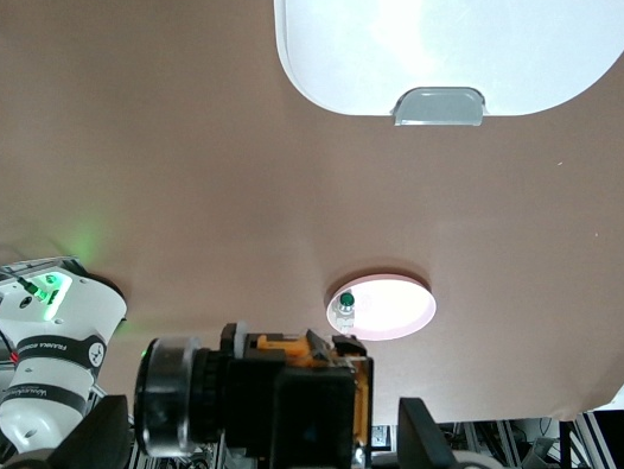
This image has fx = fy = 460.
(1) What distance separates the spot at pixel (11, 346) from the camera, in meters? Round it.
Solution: Estimated at 0.72 m.
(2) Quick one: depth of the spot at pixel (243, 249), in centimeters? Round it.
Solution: About 69 cm from the camera.
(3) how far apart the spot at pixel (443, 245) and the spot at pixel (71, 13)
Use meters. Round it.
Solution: Just about 0.55 m.
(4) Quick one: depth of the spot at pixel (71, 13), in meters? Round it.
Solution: Its depth is about 0.44 m.
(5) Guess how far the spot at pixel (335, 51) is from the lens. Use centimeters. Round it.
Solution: About 31 cm.
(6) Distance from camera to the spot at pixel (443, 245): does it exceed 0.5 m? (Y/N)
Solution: Y.
